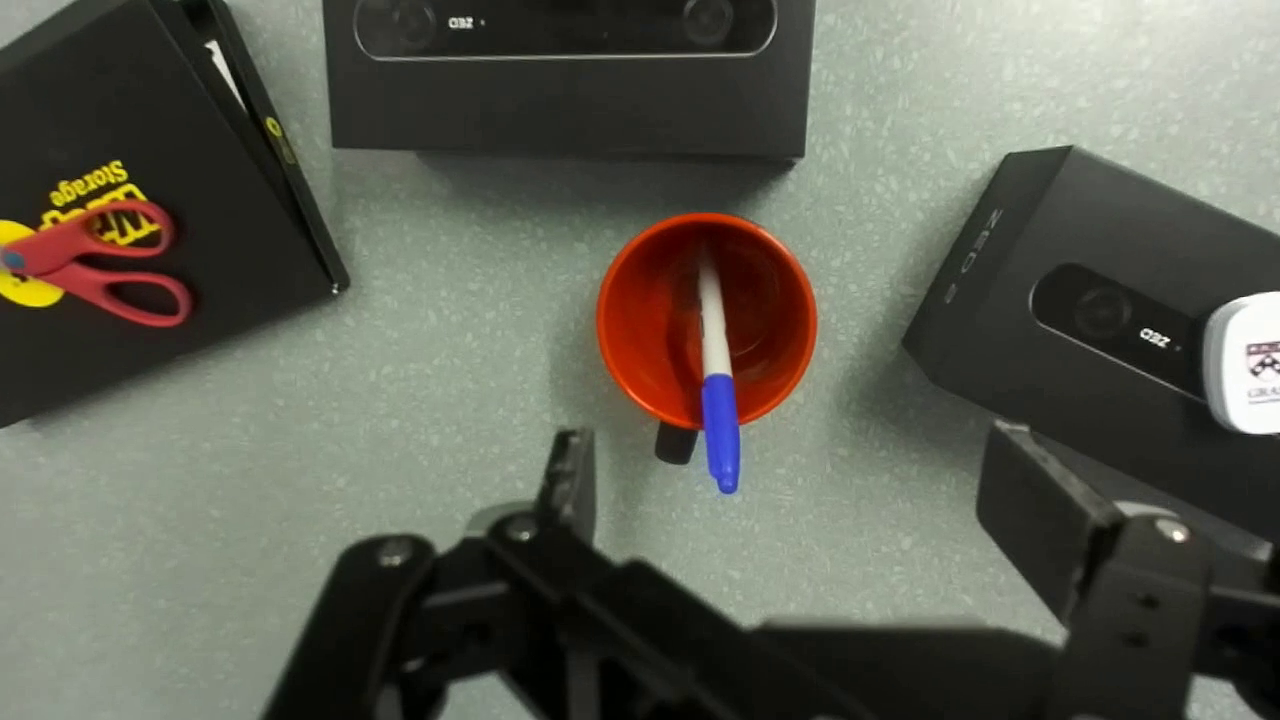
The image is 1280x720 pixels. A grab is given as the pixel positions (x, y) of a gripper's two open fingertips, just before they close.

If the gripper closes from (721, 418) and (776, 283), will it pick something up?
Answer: No

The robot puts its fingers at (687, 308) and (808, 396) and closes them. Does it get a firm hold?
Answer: Yes

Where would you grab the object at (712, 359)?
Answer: [[594, 306], [776, 206]]

